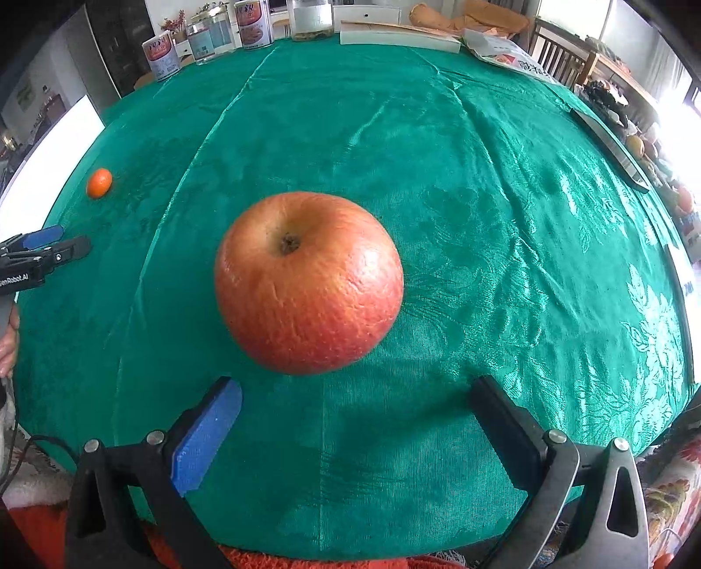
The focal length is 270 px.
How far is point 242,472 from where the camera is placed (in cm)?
9.5

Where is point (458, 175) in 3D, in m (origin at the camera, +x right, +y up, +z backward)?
(0.070, 0.084, -0.158)

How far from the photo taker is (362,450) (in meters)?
0.10

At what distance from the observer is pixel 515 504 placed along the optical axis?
8.5 cm

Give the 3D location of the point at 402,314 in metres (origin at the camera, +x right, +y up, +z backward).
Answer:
(0.022, -0.006, -0.122)

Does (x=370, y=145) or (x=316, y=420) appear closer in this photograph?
(x=316, y=420)

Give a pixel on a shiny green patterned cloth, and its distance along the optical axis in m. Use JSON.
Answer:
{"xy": [482, 184], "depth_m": 0.155}

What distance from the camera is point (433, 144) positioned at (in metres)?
0.17

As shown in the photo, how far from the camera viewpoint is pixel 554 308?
0.12 m

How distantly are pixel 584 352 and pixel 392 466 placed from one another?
125 mm

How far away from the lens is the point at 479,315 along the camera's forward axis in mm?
121

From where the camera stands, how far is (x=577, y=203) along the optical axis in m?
0.15

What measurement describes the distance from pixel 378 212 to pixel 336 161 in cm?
5.3

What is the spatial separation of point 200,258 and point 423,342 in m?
0.13

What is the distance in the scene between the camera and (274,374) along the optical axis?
11.2 centimetres

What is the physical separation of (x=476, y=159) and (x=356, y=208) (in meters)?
0.14

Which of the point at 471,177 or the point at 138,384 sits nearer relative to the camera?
the point at 138,384

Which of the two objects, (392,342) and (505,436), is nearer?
(505,436)
